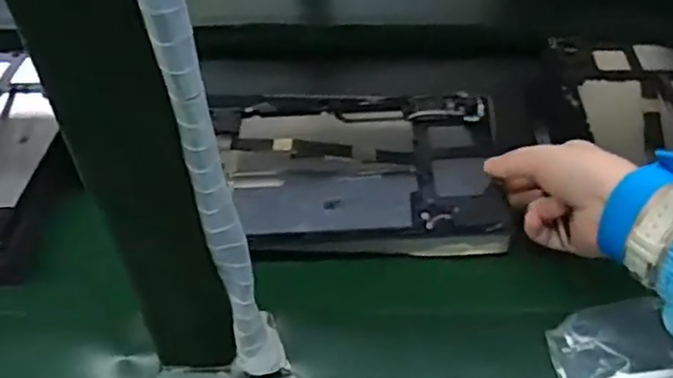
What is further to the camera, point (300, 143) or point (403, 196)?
point (300, 143)

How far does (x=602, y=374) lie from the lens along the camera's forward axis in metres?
0.37

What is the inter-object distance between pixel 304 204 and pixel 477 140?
0.14 metres

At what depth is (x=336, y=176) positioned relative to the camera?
0.49 metres

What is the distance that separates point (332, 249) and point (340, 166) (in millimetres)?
75

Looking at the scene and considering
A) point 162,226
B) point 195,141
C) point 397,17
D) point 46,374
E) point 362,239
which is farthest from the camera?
point 397,17

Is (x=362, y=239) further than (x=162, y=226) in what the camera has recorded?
Yes

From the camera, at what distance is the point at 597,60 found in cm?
58.1

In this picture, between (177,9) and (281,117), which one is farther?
(281,117)

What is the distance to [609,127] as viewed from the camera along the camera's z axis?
0.51 metres

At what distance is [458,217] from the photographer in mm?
448

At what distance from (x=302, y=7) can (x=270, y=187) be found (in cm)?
51.9

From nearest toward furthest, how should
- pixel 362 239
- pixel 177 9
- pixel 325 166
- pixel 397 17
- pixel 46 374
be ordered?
pixel 177 9 → pixel 46 374 → pixel 362 239 → pixel 325 166 → pixel 397 17

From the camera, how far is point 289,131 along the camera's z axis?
1.731ft

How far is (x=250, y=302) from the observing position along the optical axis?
0.36 metres

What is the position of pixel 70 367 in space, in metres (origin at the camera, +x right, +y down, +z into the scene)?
(-0.154, 0.104, 0.404)

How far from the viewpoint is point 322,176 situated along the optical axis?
49.0cm

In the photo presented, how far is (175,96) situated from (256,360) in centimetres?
17.9

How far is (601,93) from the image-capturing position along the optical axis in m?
0.54

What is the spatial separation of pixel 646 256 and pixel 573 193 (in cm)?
5.7

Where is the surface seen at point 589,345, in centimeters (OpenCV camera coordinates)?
(14.1, 8.7, 37.0)

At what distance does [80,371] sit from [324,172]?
20.4 cm

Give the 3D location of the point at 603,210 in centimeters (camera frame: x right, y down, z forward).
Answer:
(14.5, 1.1, 36.0)
